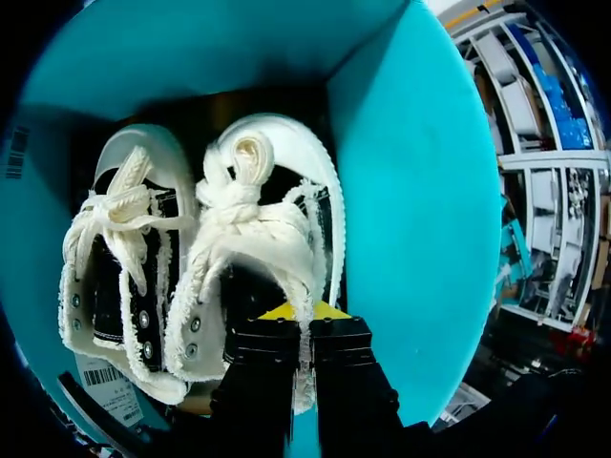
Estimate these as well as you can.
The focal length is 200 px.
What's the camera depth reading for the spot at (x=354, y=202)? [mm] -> 150
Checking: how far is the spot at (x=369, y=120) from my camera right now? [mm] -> 118
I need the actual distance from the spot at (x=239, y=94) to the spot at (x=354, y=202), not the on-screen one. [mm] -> 146
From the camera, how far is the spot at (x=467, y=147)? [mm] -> 64
